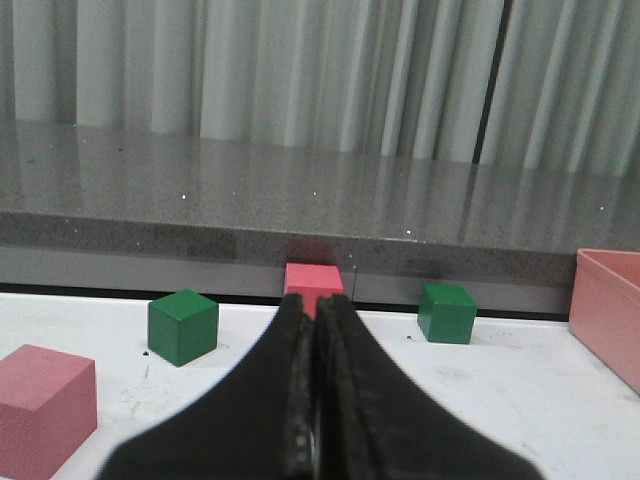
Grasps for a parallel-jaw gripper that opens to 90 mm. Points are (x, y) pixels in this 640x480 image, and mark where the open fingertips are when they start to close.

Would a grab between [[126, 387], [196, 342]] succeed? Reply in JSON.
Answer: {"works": false, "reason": "finger_hits_object"}

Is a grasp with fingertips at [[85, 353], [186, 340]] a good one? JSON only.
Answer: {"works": false, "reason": "finger_hits_object"}

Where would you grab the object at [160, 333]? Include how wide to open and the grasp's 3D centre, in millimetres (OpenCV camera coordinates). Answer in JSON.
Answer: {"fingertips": [[136, 338], [227, 328]], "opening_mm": 86, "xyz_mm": [-133, 112, 478]}

